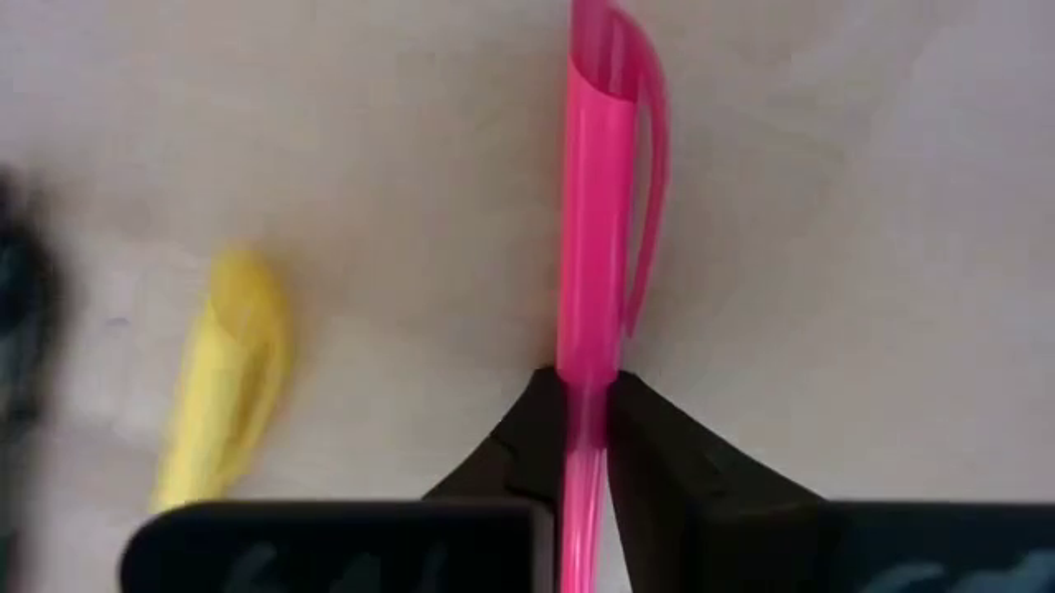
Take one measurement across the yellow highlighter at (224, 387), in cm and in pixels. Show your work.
Physical span ≈ 2.0 cm
Endpoints: (180, 377), (278, 399)
Apparent span = √((278 - 180)² + (399 - 377)²) = 100 px
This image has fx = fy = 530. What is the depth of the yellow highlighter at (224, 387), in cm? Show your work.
Depth = focal length · physical span / apparent span = 530 · 2.0 / 100 = 10.6 cm
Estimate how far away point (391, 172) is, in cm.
9.3
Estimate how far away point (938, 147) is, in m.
0.09
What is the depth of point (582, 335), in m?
0.10
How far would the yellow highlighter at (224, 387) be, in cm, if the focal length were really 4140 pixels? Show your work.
Depth = focal length · physical span / apparent span = 4140 · 2.0 / 100 = 82.8 cm
